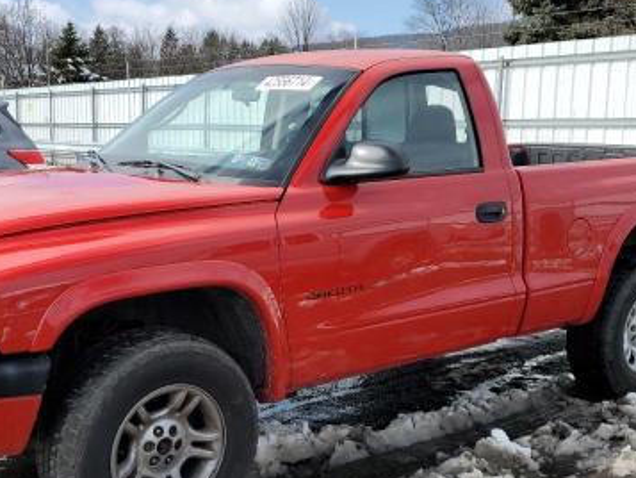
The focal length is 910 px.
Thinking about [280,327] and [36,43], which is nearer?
[280,327]

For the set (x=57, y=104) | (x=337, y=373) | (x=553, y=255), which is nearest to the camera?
(x=337, y=373)

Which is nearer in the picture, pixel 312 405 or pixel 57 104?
pixel 312 405

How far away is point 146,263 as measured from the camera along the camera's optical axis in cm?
315

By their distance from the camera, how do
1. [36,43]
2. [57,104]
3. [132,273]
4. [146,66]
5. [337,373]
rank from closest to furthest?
[132,273], [337,373], [57,104], [146,66], [36,43]

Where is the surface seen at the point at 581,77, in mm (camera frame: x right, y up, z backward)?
(4812, 2932, -17226)

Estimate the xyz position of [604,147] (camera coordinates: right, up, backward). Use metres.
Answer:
(1.90, 0.60, -6.21)

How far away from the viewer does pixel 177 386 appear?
324 cm

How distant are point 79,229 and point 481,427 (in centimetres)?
254

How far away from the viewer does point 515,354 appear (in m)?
6.26

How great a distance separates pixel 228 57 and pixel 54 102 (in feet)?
29.0

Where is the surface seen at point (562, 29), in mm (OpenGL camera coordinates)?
(8563, 7330, -33215)

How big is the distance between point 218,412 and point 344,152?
1217mm

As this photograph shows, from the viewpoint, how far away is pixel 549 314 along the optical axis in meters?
4.69

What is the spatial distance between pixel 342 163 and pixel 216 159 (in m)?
0.56

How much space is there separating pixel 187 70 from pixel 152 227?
86.9 feet

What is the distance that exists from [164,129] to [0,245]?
1.53 metres

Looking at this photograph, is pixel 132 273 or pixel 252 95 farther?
pixel 252 95

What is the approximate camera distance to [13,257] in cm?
294

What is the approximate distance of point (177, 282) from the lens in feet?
10.5

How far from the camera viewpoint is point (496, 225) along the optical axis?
14.2ft

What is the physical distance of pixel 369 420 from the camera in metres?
4.86

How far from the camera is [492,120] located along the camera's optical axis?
450cm
